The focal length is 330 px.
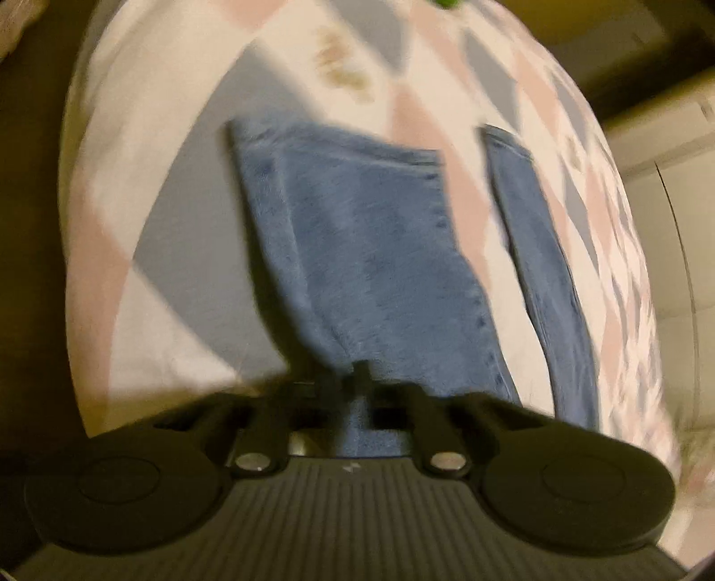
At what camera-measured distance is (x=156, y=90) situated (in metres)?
0.124

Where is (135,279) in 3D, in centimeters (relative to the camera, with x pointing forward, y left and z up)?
(11.9, 9.2, 0.2)

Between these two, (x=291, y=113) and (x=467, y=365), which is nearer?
(x=291, y=113)

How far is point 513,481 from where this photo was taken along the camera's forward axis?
1.98 inches

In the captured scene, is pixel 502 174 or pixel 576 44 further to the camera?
pixel 576 44

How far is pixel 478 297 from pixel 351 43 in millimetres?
215

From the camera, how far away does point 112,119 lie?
0.116 metres

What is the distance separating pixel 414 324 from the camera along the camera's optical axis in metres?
0.177

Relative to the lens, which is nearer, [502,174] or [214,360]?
[214,360]

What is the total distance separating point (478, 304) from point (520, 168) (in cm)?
23.7

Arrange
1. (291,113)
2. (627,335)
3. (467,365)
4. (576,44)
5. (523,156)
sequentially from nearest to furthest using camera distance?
1. (291,113)
2. (467,365)
3. (523,156)
4. (627,335)
5. (576,44)

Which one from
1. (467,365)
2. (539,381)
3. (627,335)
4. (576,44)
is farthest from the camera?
(576,44)

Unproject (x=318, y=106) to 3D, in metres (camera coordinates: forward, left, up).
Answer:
(0.177, 0.021, 0.106)

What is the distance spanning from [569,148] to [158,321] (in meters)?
0.676

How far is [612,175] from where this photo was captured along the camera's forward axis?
0.754 m

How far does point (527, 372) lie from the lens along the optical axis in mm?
268

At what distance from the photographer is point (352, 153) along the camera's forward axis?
17.6 cm

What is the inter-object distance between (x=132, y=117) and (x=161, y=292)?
8.8cm

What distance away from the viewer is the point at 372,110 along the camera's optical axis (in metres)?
0.210

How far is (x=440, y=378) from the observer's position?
0.590 feet

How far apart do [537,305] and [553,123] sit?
405 millimetres

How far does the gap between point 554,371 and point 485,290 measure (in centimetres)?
13.9

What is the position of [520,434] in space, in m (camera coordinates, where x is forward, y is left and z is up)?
(0.066, -0.039, -0.035)
